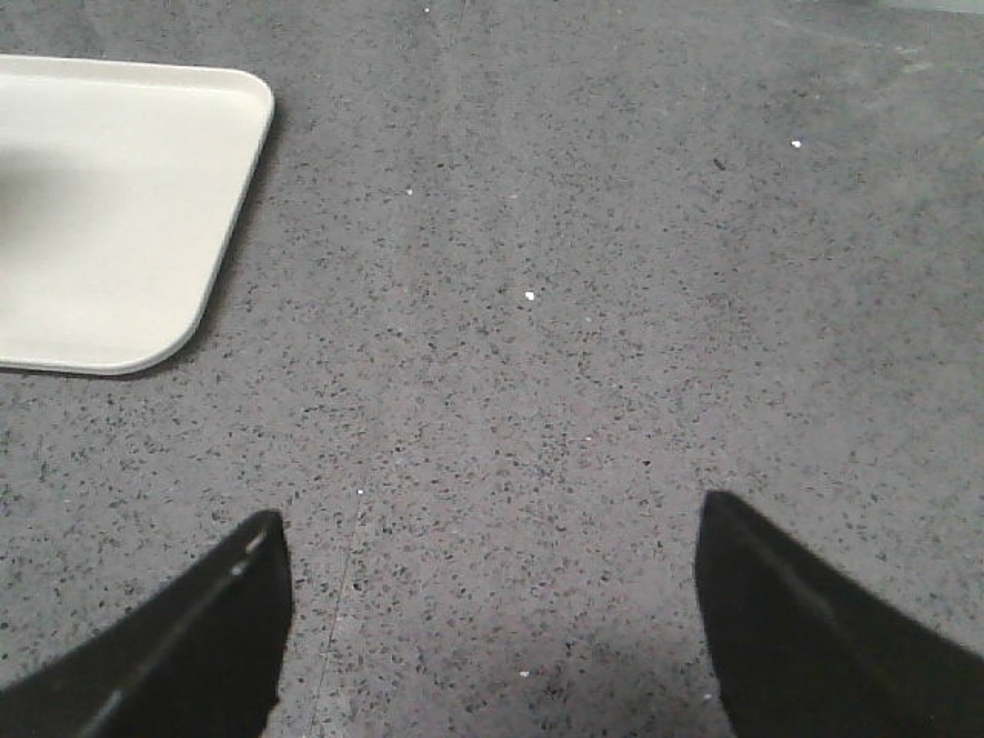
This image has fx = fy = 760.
end effector lateral offset to the plate seen at (109, 214): 8.1 in to the left.
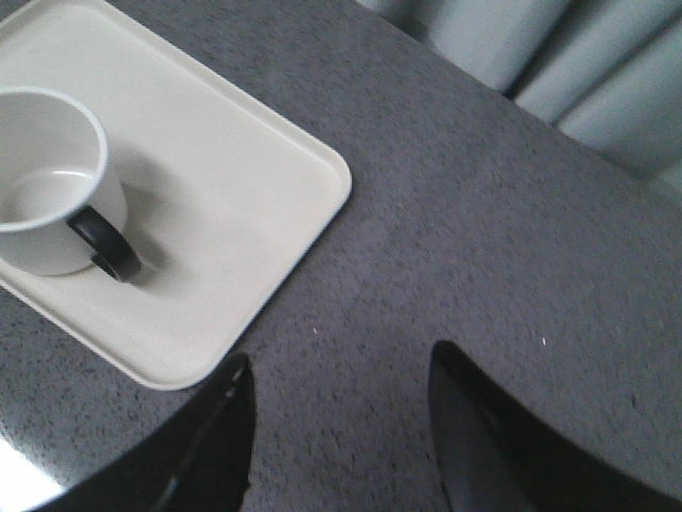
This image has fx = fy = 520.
end effector lateral offset to the plate seen at (245, 181): 3.0 in to the left.
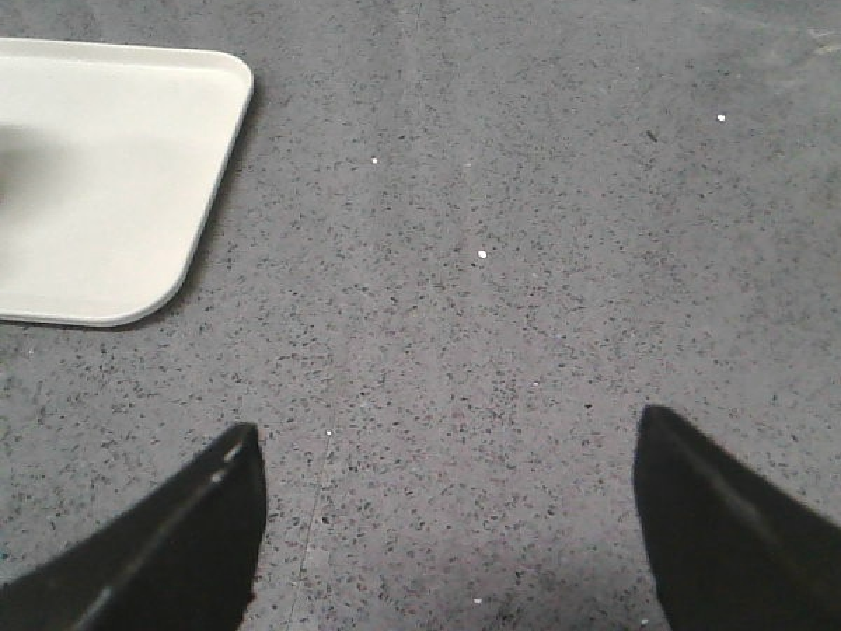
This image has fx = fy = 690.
end effector lateral offset to the plate seen at (98, 184): 8.2 in to the left.
